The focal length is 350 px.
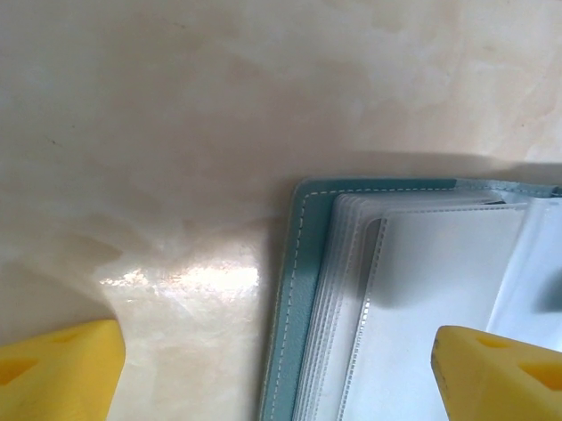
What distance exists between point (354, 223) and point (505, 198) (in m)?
0.058

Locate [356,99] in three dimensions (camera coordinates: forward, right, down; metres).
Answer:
(0.092, 0.020, -0.029)

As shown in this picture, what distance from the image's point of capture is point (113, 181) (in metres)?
0.078

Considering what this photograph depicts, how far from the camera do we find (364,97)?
9.3cm

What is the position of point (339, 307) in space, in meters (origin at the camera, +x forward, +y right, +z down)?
(0.097, 0.016, 0.027)

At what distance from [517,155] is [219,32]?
10.8 centimetres

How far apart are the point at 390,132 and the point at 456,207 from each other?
0.028m

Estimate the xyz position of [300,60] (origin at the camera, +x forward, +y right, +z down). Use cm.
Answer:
(8.3, 0.5, -3.6)

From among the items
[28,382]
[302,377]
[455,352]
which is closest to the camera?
[28,382]

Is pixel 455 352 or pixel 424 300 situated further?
pixel 424 300

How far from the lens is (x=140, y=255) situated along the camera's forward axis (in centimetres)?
8.7

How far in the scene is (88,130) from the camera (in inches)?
2.87

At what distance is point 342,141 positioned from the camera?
0.095m

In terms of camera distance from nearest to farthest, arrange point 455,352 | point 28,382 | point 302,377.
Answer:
point 28,382, point 455,352, point 302,377

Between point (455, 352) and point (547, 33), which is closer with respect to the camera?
point (455, 352)

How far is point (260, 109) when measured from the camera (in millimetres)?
84

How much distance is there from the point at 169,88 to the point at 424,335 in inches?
4.11

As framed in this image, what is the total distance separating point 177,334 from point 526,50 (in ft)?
0.440

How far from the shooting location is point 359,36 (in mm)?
86

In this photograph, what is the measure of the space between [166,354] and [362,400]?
2.59 inches

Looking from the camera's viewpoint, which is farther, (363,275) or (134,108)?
(363,275)

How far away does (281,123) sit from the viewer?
3.44 inches

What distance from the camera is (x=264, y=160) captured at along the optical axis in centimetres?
8.9
